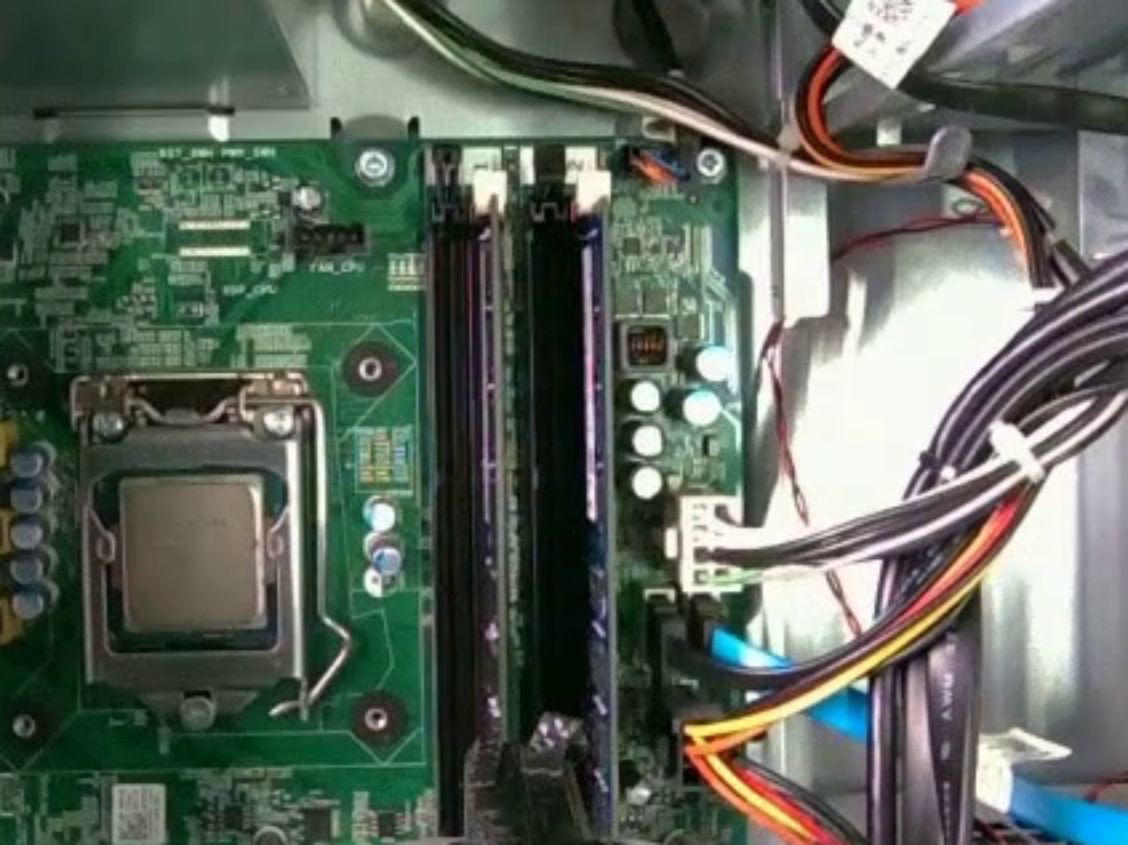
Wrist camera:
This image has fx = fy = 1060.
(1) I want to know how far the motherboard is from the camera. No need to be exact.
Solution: ~22 cm.
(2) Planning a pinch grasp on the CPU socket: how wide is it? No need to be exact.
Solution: ~5 cm.
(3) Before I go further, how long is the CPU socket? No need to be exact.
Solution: ~7 cm.
